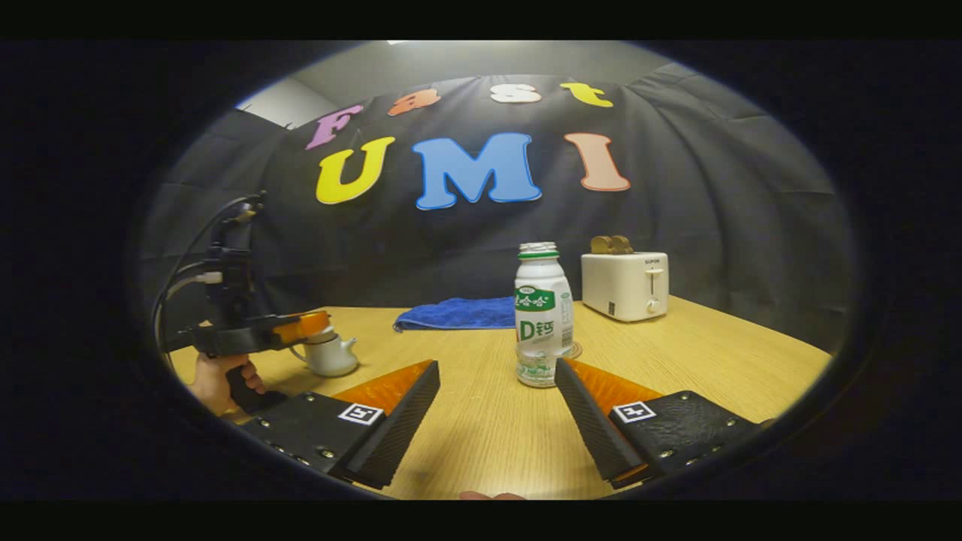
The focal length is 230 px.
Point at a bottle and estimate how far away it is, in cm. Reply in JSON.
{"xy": [543, 290], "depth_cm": 20.5}
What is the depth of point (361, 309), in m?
0.65
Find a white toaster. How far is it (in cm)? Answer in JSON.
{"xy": [622, 276], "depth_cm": 36.6}
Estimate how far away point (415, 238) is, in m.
0.62
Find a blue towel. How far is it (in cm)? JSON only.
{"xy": [459, 312], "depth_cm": 48.3}
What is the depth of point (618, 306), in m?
0.38
